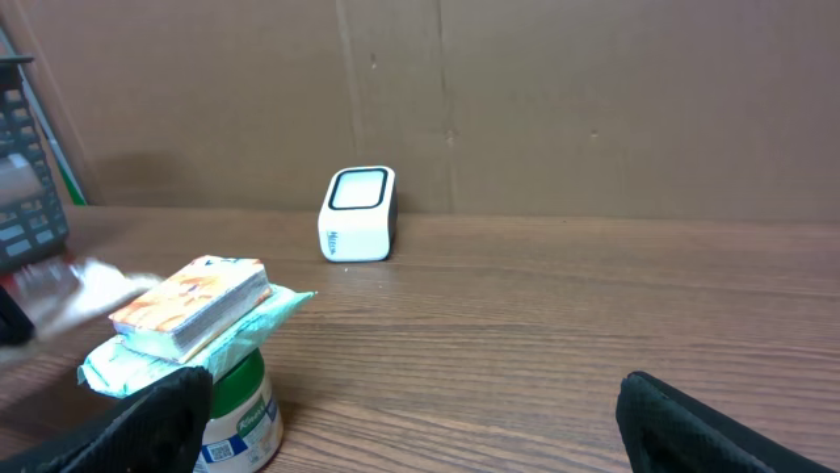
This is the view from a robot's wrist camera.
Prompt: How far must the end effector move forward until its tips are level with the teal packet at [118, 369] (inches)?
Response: The forward distance from the fingertips along the gripper's axis to the teal packet at [118, 369] is 4.2 in.

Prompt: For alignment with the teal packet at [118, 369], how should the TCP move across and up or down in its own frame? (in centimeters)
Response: The in-plane displacement from the gripper axis to the teal packet at [118, 369] amounts to 16.5 cm to the left and 9.3 cm down.

